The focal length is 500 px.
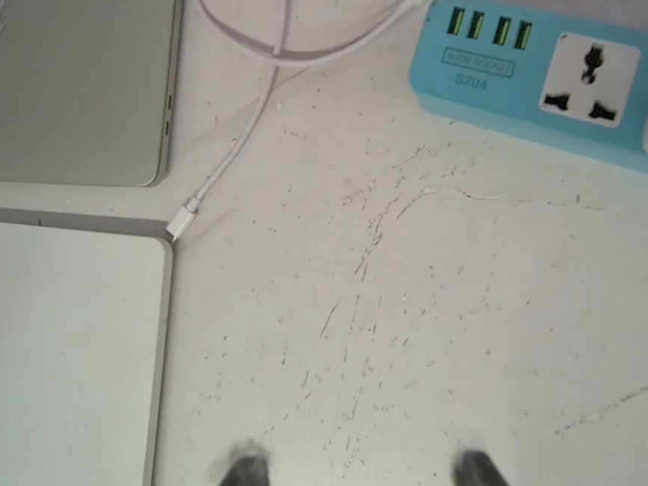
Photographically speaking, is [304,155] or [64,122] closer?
[304,155]

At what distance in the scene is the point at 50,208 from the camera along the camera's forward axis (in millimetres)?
349

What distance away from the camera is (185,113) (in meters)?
0.314

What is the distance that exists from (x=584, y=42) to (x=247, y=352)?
227 millimetres

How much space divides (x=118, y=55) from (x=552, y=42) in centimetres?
25.9

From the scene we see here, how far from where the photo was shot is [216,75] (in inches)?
12.09

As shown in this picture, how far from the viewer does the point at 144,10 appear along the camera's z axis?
315 mm

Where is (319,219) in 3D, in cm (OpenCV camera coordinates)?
(-0.2, -1.4, 28.2)

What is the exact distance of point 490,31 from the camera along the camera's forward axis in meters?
0.215

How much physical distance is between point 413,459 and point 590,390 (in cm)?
9.1

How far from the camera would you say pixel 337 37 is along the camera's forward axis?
27.9cm

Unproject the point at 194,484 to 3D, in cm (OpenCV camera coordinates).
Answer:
(-7.3, 12.8, 30.8)

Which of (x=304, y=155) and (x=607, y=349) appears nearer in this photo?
(x=607, y=349)

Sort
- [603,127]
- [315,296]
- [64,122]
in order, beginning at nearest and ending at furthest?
[603,127], [315,296], [64,122]

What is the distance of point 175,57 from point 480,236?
8.30 inches

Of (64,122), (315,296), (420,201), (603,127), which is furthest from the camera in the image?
(64,122)

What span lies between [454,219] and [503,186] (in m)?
0.029

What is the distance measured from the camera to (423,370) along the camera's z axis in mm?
260

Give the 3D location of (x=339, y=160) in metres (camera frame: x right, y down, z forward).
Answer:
(0.010, -0.044, 0.278)

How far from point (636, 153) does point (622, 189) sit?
0.031 metres

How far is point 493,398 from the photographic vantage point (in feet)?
0.807

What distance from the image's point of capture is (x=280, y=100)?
0.956ft

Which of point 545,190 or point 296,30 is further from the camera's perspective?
point 296,30
